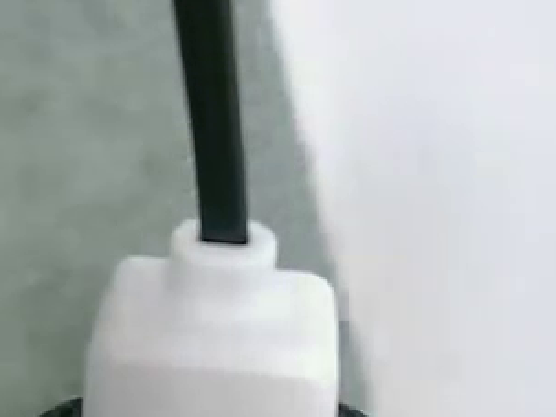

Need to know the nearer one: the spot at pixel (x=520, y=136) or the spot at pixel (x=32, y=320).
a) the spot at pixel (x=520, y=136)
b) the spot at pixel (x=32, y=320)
b
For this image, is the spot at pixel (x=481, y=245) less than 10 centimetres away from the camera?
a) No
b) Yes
a
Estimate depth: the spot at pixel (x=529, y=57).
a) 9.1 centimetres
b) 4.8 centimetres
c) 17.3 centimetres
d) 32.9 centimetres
d
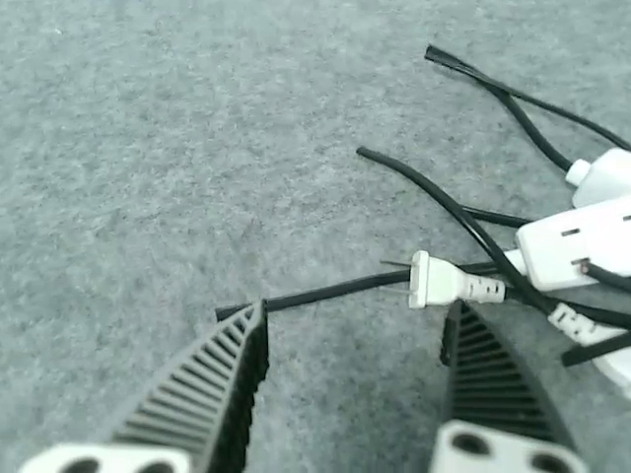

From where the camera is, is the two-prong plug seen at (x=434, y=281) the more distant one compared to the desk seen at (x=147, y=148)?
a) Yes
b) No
b
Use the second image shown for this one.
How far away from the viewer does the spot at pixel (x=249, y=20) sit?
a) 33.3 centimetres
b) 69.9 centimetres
a
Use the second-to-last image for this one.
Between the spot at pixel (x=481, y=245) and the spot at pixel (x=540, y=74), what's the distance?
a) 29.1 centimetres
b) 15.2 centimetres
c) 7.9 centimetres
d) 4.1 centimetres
c
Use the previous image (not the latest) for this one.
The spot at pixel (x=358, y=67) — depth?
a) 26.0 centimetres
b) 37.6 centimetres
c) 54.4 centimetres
b
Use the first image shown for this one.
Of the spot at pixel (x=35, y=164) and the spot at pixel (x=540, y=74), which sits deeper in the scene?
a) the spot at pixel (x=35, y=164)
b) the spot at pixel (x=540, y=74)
b
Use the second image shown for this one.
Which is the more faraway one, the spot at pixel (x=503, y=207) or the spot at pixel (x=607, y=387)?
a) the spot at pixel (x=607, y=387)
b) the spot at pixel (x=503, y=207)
b
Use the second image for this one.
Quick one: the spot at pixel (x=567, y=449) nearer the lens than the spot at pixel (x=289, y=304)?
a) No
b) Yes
b
